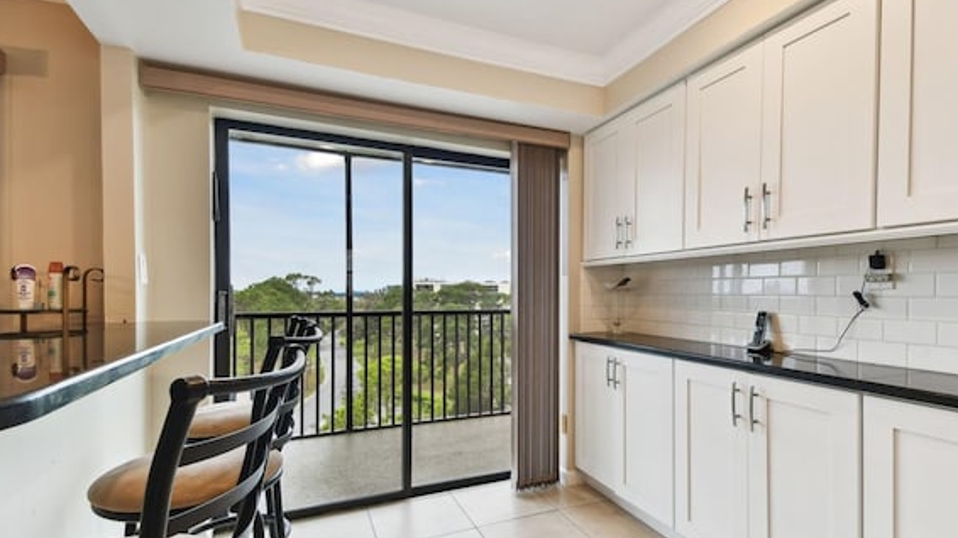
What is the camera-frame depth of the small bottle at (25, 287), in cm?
187.1
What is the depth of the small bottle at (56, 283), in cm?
196.7
